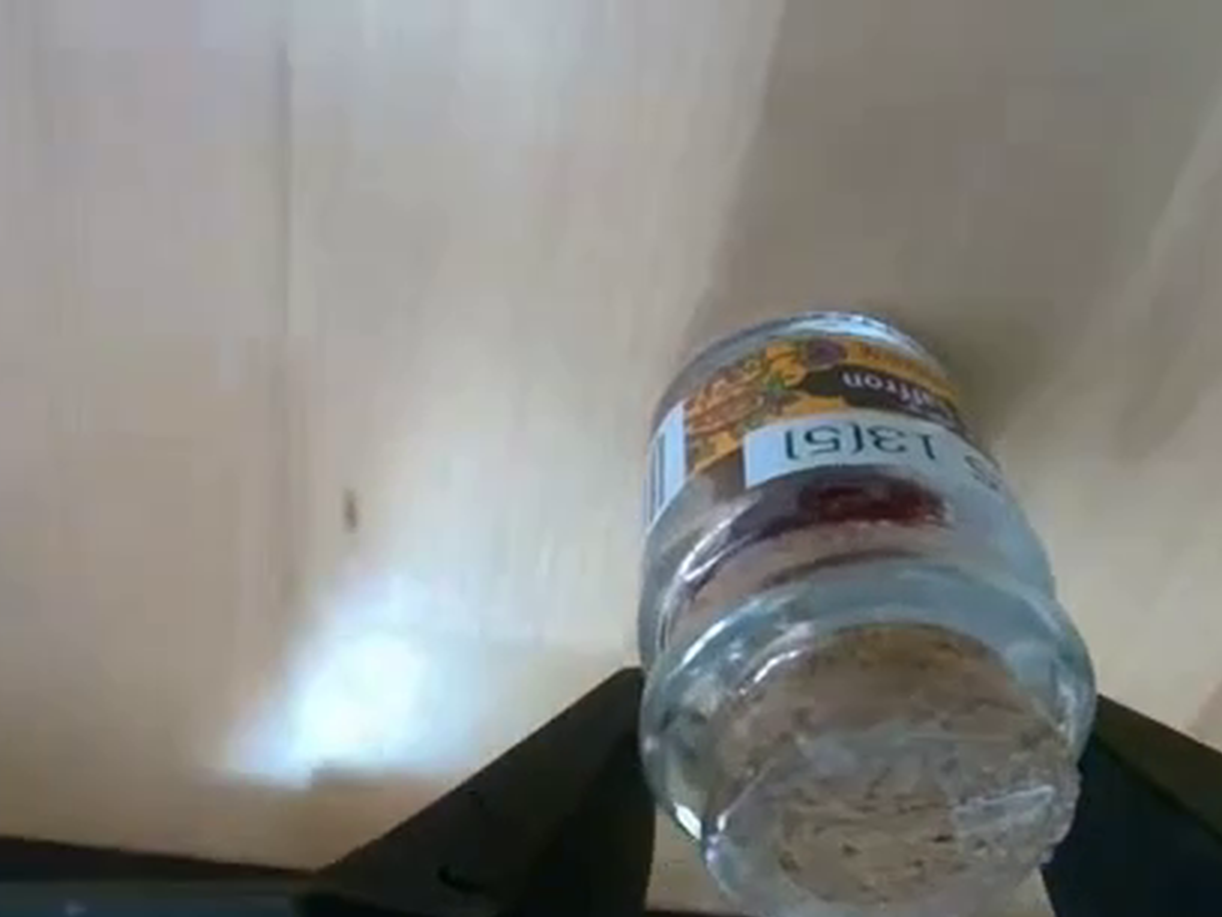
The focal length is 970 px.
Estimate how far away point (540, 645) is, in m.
0.140
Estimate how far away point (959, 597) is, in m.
0.079
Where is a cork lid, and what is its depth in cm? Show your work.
Position in the image: (894, 792)
Opposite edges: (717, 782), (1076, 782)
Size in pixels = 1076 - 717 = 359 px
Actual size ~ 2.9 cm
Depth = focal length * actual size / size in pixels = 970 * 2.9 / 359 = 7.8 cm
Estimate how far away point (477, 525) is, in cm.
12.7
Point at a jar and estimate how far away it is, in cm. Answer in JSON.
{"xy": [861, 648], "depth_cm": 7.7}
